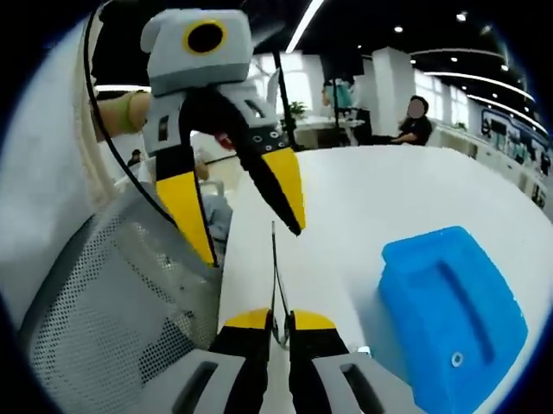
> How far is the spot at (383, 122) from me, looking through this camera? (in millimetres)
3124 millimetres.
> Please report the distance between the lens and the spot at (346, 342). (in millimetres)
123 millimetres.
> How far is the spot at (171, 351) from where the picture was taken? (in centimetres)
13.3 centimetres.
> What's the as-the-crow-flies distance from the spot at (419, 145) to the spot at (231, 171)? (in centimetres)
284.4 centimetres.
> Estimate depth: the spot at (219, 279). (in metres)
0.217 metres.
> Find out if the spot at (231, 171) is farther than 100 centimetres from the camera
Yep.
